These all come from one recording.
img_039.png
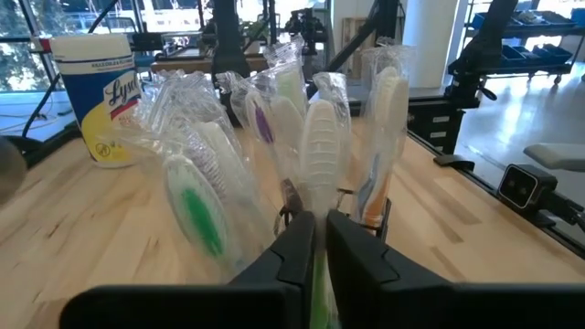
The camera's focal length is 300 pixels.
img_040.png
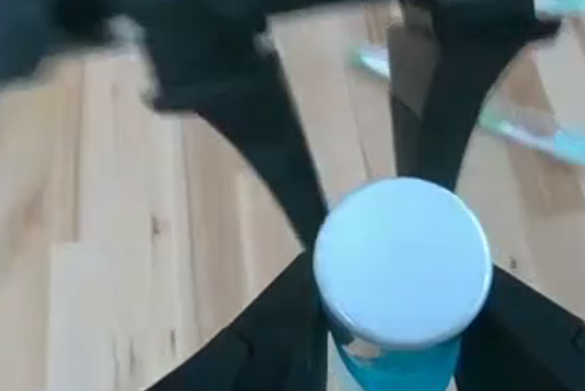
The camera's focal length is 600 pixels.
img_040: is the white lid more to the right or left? right
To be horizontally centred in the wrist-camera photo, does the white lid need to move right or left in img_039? right
